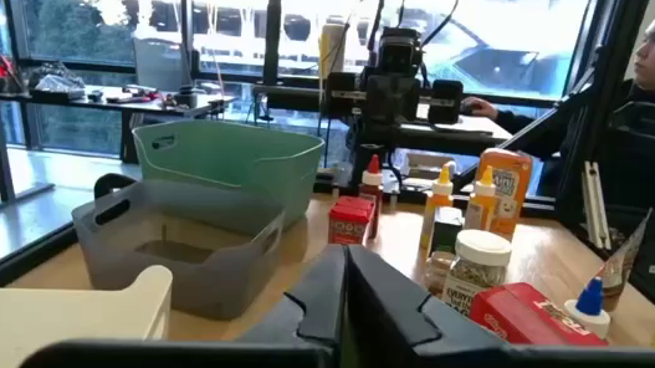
Estimate the distance between the camera and the spot at [557, 88]. [centimetres]
322 centimetres
How far from the camera would you say the spot at [45, 138] is in centimetres?
368 centimetres
Let me know whether the spot at [213, 51] is farther from the camera than 800 centimetres. Answer yes or no.
no
